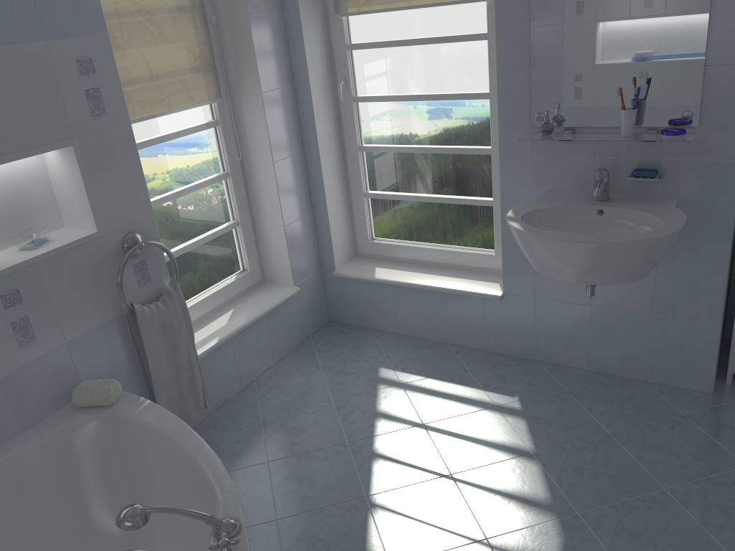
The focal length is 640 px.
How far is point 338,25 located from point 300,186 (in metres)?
0.82

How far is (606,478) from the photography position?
7.54 feet

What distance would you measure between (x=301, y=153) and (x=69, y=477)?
1860mm

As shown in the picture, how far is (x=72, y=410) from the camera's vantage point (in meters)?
2.28

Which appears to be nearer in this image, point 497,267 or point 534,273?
point 534,273

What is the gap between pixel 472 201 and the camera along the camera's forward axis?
3.15m

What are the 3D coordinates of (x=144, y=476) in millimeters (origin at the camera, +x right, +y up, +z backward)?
(-765, -691, -2185)

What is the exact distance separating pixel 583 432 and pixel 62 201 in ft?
7.22

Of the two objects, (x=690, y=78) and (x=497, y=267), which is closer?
(x=690, y=78)

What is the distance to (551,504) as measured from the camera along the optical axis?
2.22m

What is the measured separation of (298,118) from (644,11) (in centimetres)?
166

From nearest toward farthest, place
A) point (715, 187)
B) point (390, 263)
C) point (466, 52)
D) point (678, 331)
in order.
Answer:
point (715, 187), point (678, 331), point (466, 52), point (390, 263)

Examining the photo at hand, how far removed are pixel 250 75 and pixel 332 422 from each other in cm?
164

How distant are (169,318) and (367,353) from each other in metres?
1.11

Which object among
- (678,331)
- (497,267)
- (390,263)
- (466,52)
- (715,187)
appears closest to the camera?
(715,187)

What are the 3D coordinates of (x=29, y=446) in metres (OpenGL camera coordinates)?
(-1.13, -0.57, -2.13)

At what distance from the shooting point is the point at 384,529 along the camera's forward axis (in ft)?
7.19

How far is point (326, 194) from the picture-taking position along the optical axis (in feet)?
11.0

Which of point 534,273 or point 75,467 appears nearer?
point 75,467

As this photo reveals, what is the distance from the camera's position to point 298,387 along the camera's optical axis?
3.08 m

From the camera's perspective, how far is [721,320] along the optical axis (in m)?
2.55

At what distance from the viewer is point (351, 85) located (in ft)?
10.6

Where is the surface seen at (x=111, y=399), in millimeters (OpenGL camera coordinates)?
(-906, -438, -2253)
